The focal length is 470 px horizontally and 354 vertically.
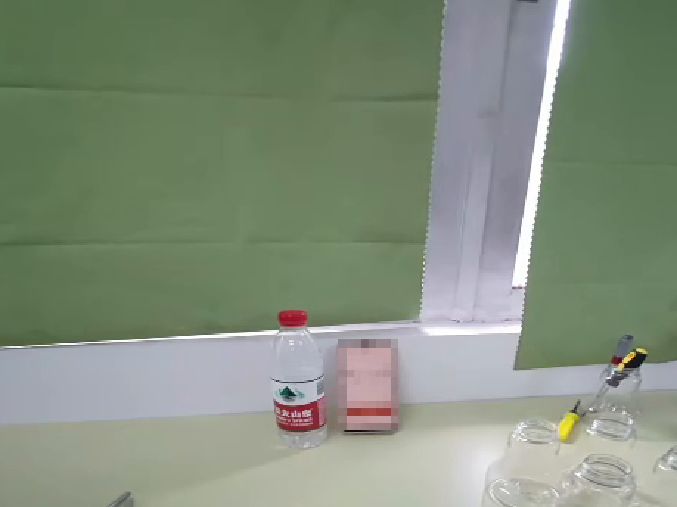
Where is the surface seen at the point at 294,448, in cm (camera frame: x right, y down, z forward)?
(-5.8, 31.9, 53.9)

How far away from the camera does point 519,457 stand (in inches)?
18.91

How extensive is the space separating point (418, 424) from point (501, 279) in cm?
31.9

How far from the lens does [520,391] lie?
65.3cm

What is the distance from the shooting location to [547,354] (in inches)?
25.35

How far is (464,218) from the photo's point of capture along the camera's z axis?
0.689 m

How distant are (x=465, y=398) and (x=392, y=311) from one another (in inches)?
8.36

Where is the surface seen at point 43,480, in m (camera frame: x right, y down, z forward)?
(-0.340, 0.337, 0.496)

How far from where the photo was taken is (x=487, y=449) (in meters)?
0.507

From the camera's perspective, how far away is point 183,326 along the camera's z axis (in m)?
0.623

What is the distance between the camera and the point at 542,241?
2.050 ft

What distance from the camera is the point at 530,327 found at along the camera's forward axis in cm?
63.8

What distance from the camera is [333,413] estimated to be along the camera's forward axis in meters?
0.573

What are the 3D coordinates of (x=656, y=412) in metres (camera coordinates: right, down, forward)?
(0.472, 0.298, 0.605)
